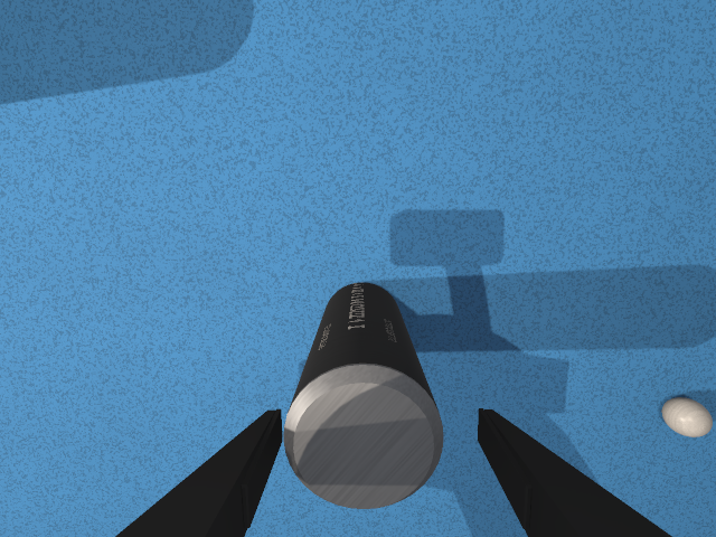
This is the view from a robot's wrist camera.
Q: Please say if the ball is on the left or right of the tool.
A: right
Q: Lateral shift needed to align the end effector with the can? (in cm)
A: left by 0.6
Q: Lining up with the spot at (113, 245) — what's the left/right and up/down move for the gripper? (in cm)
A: left by 17.8 and up by 6.0
